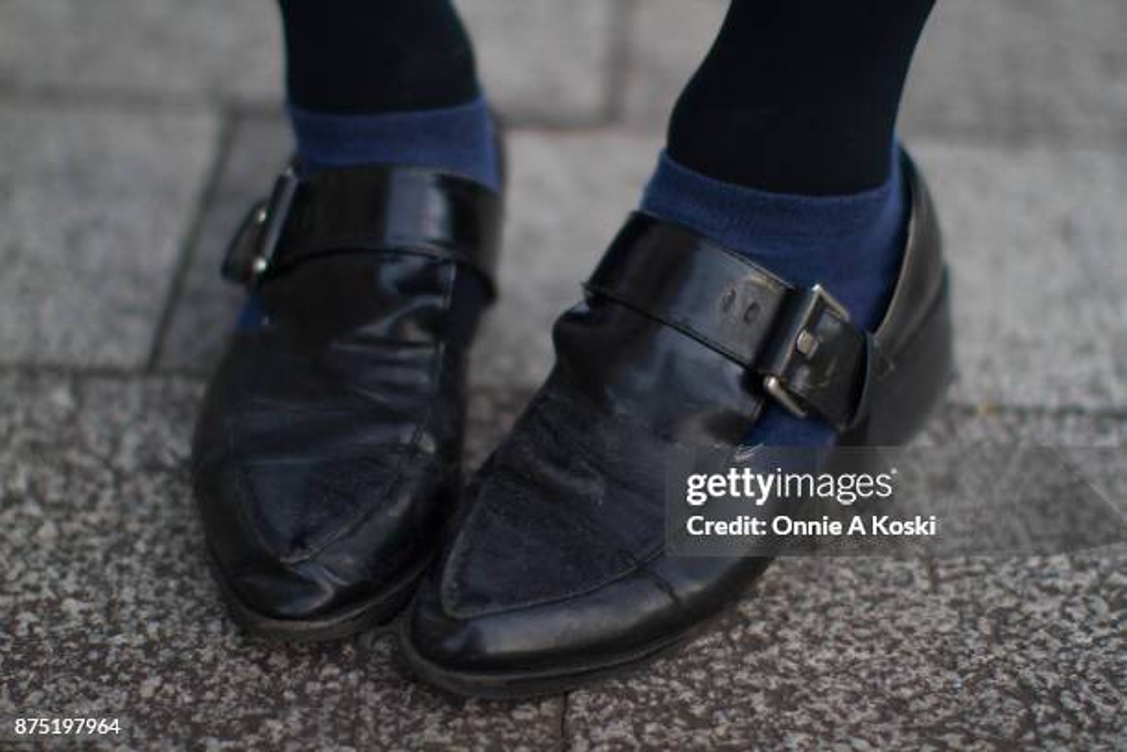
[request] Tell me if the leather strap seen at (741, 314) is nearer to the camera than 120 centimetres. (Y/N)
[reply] Y
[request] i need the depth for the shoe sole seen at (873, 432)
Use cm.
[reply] 60.1 centimetres
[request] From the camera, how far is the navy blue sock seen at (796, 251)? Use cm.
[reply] 57.3 centimetres
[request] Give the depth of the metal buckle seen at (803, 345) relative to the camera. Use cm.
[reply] 56.0 centimetres
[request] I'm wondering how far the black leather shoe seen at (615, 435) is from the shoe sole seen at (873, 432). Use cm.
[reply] 9.1 centimetres
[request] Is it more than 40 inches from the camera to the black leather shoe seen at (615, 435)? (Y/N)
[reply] N
